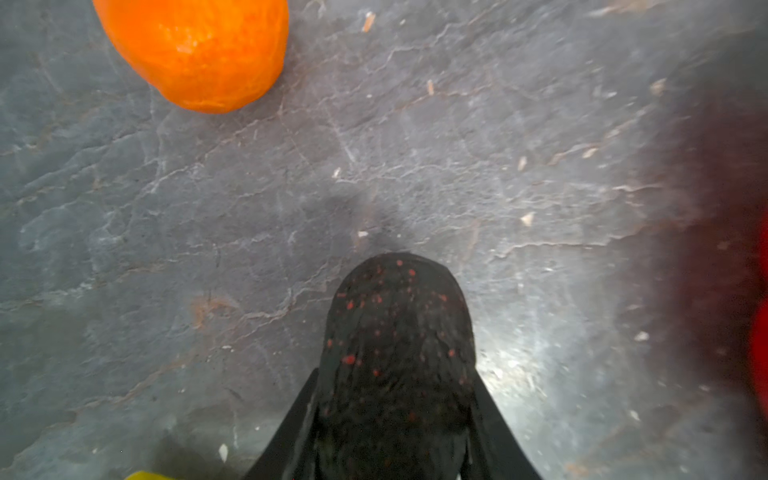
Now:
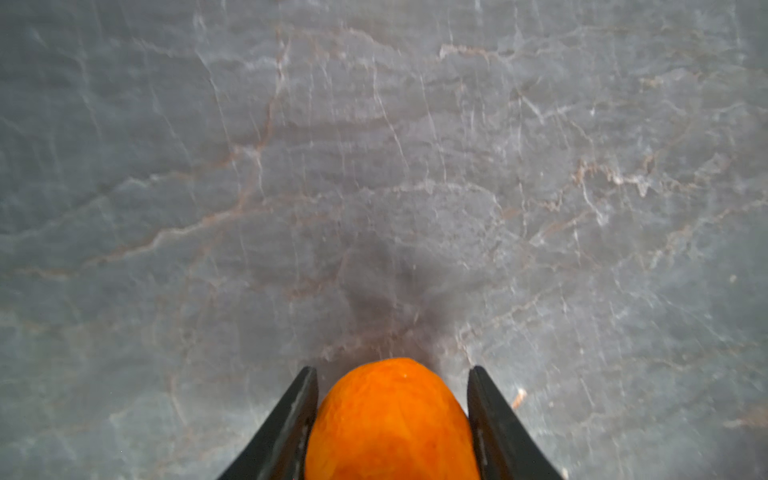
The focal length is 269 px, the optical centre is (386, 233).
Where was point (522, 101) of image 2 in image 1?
out of view
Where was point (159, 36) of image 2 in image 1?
out of view
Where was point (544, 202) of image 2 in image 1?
out of view
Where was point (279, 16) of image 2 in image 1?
out of view
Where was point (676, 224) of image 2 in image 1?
out of view
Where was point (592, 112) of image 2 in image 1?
out of view
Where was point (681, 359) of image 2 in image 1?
out of view
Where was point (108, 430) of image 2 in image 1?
out of view
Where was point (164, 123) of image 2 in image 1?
out of view
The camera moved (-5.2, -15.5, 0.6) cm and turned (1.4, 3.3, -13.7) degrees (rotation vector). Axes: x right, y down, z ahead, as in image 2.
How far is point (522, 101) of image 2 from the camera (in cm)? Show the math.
Match in image 1: out of view, so can't triangulate
Depth ≈ 12.1 cm
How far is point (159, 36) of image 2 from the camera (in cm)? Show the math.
Match in image 1: out of view, so can't triangulate
Depth ≈ 10.4 cm
